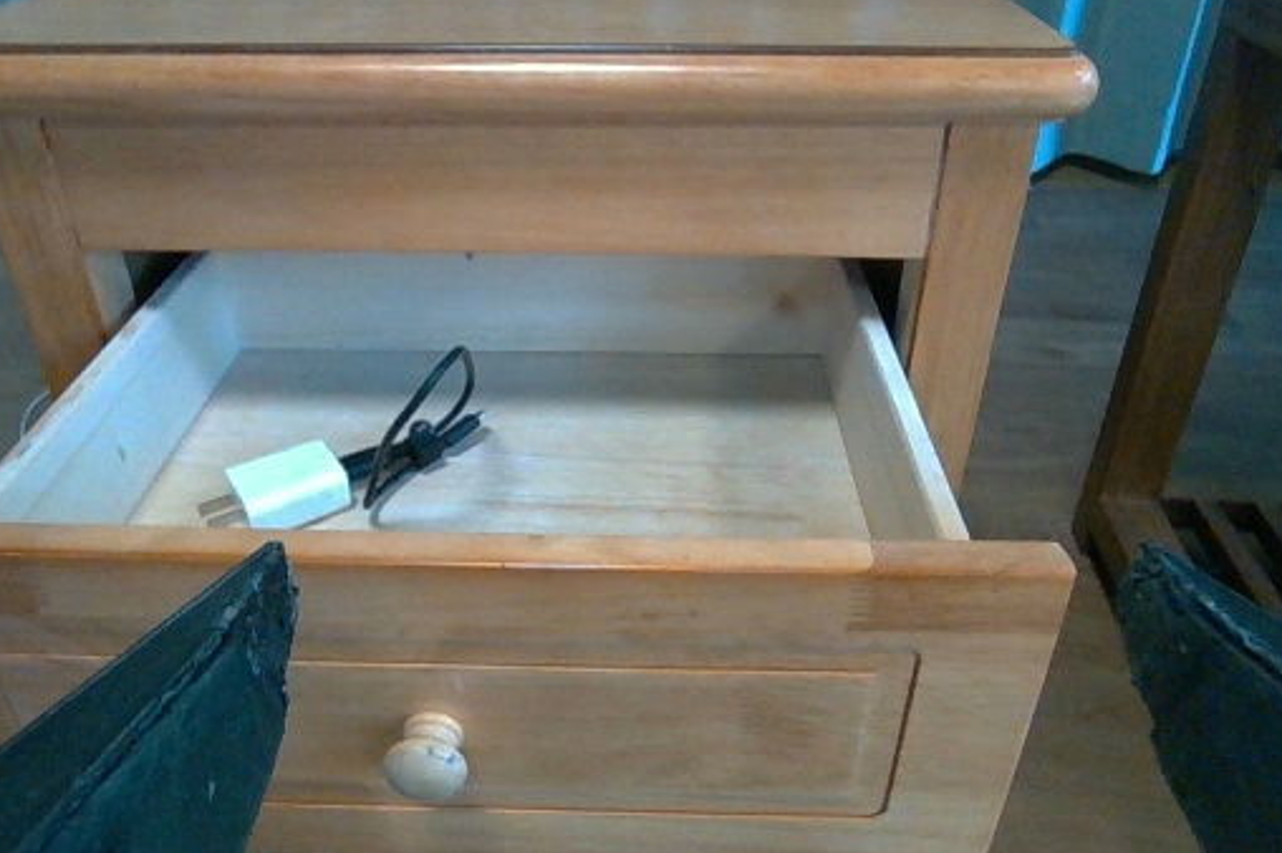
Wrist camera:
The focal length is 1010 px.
<question>Estimate the round pale knob at column 425, row 755's real width, not how big it looks in the image. Report lengths in cm.</question>
<answer>2.4 cm.</answer>
<question>dist the open drawer at column 634, row 672 to the round pale knob at column 425, row 755? Report lengths in cm.</question>
<answer>6.7 cm.</answer>
<question>Which is closest to the camera between the charger at column 288, row 483 and the open drawer at column 634, row 672?</question>
<answer>The open drawer.</answer>
